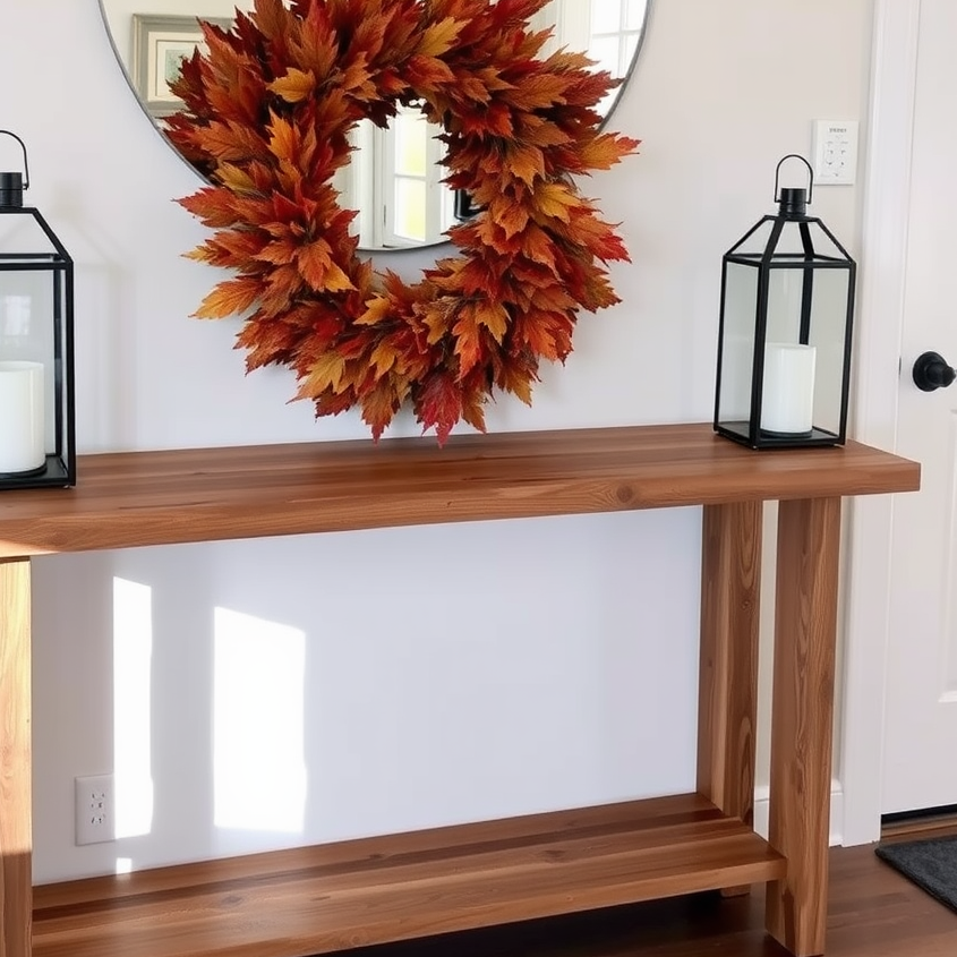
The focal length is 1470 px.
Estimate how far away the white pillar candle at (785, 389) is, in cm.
224.4
